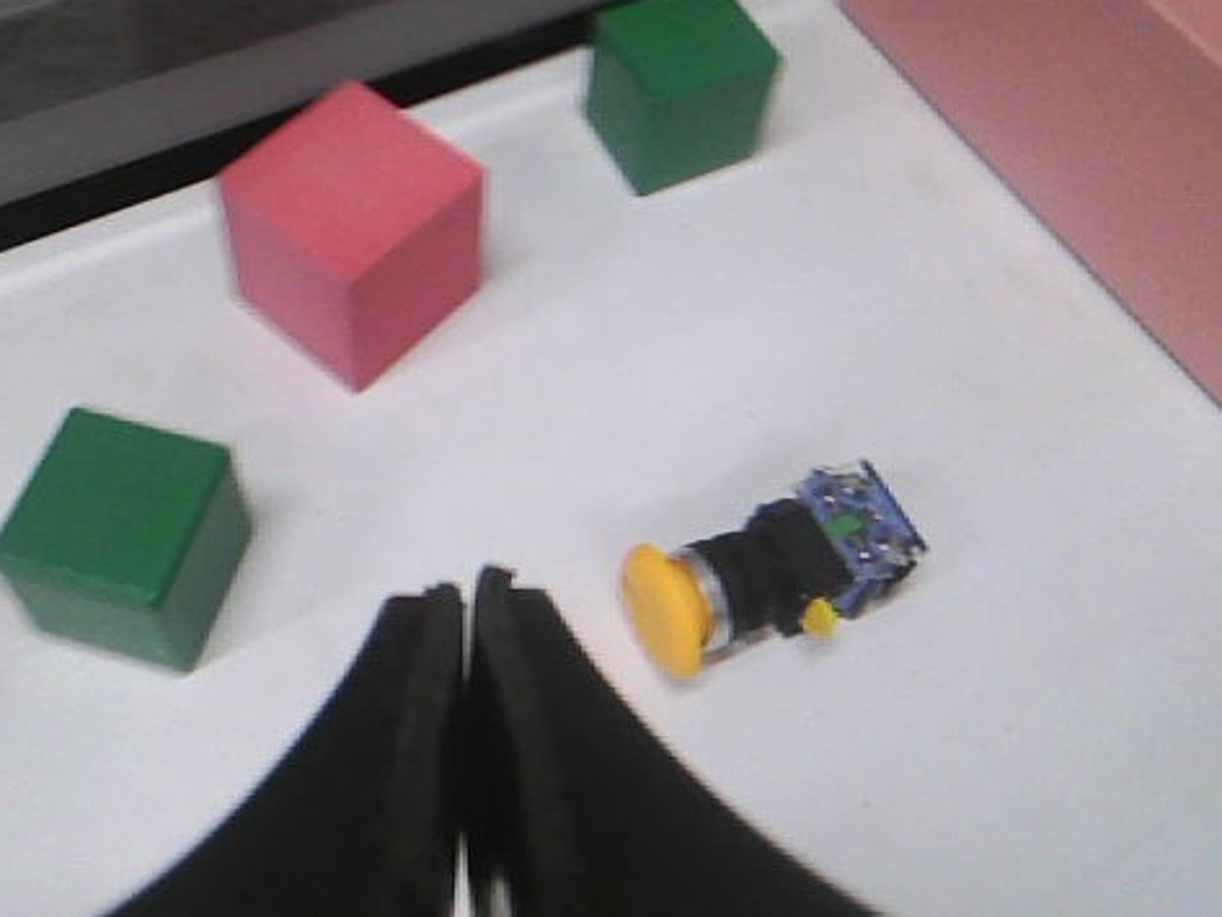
The width of the green cube @ (127, 530) is 6.0 cm.
In reality, the pink cube @ (350, 207) is 7.7 cm wide.
